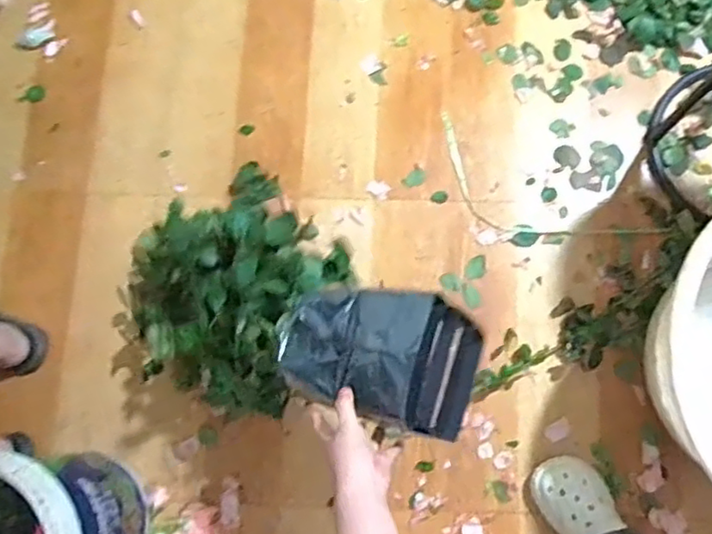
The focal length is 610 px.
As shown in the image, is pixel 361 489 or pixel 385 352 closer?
pixel 361 489

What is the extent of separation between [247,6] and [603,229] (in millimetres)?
920

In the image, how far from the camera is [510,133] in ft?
4.216

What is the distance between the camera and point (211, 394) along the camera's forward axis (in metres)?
1.037

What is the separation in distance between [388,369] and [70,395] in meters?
0.743

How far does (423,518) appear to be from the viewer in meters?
1.150

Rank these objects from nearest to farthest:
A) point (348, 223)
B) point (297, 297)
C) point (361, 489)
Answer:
point (361, 489)
point (297, 297)
point (348, 223)

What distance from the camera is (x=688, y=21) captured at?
1259 millimetres

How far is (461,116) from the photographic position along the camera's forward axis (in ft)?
4.278

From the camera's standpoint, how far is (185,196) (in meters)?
1.263

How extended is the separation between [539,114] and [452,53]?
0.777 ft

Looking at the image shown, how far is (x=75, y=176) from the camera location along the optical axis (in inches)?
54.78

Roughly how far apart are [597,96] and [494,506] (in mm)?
873

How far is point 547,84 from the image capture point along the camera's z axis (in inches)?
50.88

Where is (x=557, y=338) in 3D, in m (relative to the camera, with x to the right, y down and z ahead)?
(0.397, 0.141, 1.169)

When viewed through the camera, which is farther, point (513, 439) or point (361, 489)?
point (513, 439)

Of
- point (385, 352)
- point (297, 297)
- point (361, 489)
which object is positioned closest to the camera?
point (361, 489)

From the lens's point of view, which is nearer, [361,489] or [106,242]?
[361,489]

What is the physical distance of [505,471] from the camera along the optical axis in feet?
3.798

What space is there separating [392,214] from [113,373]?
0.629 metres

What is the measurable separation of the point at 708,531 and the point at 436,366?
77.3 centimetres

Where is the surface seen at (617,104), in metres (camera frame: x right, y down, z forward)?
(0.566, -0.351, 1.264)

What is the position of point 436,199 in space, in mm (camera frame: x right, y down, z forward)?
(172, -142, 1268)
